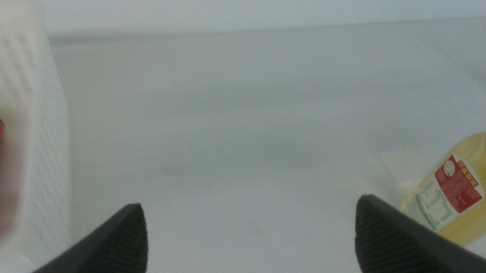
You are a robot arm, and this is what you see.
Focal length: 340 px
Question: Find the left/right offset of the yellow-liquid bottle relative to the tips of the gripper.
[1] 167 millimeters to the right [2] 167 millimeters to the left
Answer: 1

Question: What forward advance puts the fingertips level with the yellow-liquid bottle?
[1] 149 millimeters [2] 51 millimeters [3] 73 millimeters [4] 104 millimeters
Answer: 1

